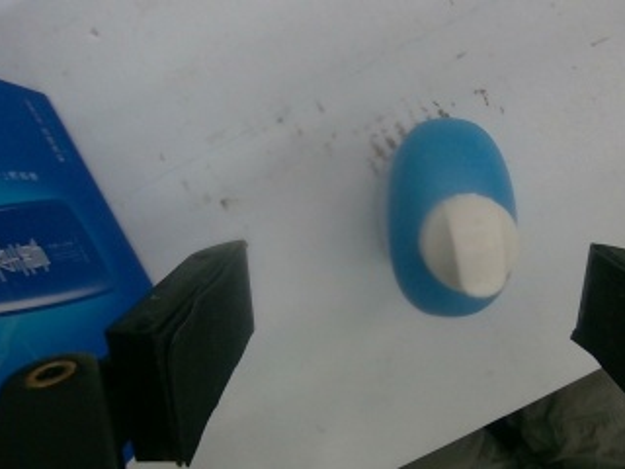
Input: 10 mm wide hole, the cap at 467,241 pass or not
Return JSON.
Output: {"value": false}
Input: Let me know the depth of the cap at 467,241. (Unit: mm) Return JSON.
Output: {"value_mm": 134}
